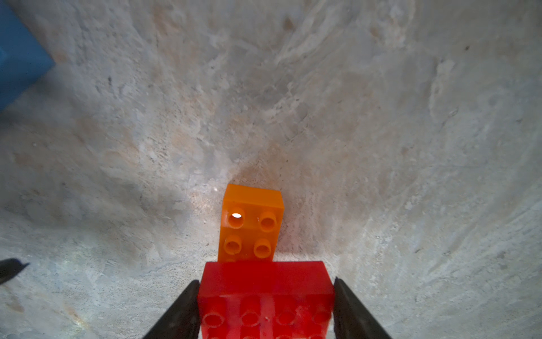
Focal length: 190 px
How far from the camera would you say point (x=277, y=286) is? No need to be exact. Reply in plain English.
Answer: Point (x=277, y=286) sits about 82 millimetres away.
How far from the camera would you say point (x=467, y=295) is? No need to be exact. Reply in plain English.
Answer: Point (x=467, y=295) sits about 158 millimetres away.
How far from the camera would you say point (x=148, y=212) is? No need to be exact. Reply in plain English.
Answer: Point (x=148, y=212) sits about 119 millimetres away.
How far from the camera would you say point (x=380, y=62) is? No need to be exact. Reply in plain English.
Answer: Point (x=380, y=62) sits about 95 millimetres away.
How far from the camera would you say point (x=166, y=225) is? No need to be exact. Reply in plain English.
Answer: Point (x=166, y=225) sits about 123 millimetres away.
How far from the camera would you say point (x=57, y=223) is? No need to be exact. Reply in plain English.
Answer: Point (x=57, y=223) sits about 120 millimetres away.
